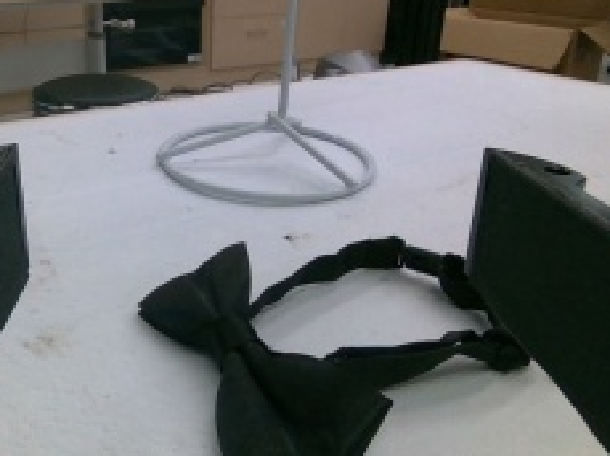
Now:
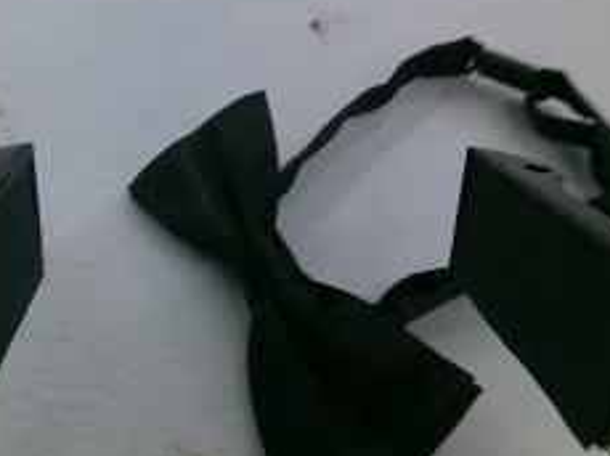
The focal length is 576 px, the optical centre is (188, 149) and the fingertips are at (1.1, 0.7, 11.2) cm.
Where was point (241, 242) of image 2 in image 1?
[217, 320]
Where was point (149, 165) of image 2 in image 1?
[155, 290]
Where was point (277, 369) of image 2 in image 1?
[238, 398]
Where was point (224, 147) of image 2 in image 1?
[212, 273]
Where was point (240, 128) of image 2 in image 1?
[225, 264]
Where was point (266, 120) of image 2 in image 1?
[244, 262]
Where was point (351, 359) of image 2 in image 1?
[294, 382]
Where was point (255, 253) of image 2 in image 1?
[228, 325]
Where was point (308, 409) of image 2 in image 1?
[261, 421]
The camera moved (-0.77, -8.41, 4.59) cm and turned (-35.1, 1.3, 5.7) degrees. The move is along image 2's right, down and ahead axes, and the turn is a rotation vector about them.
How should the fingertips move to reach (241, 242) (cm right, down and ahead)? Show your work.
Same point in image 1: (217, 320)
Lens distortion: small
With the camera's turn undone = (217, 320) rotated by (35.1, -1.3, -5.7) degrees = (203, -47)
Parallax in y = -47 - 242 = -289 px
Pixels from centre = -47 - 149 = -196 px
Depth = (focal length · move down - pixels from centre · move ahead) / parallax = (576 · (-8.41) - (-196) · 4.59) / (-289) = (-4844.16 - (-899.64)) / (-289) = -3944.52 / (-289) = 13.6 cm
Right of the camera = (x - centre x) · depth / focal length = (241 - 188) · 13.6 / 576 = 1.3 cm
Down from the camera = (y - centre y) · depth / focal length = (242 - 149) · 13.6 / 576 = 2.2 cm
Offset = (right, down, depth) - fingertips = (1.3, 2.2, 13.6) - (1.1, 0.7, 11.2) = (0.2, 1.5, 2.4) cm
Between the fingers? no
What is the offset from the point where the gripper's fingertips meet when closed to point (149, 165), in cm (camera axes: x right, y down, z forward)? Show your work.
Same point in image 1: (155, 290)
Lens distortion: small
With the camera's turn undone = (155, 290) rotated by (35.1, -1.3, -5.7) degrees = (136, -72)
Parallax in y = -72 - 165 = -237 px
Pixels from centre = -72 - 149 = -221 px
Depth = (focal length · move down - pixels from centre · move ahead) / parallax = (576 · (-8.41) - (-221) · 4.59) / (-237) = (-4844.16 - (-1014.39)) / (-237) = -3829.77 / (-237) = 16.2 cm
Right of the camera = (x - centre x) · depth / focal length = (149 - 188) · 16.2 / 576 = -1.1 cm
Down from the camera = (y - centre y) · depth / focal length = (165 - 149) · 16.2 / 576 = 0.4 cm
Offset = (right, down, depth) - fingertips = (-1.1, 0.4, 16.2) - (1.1, 0.7, 11.2) = (-2.2, -0.3, 5.0) cm
Between the fingers? no
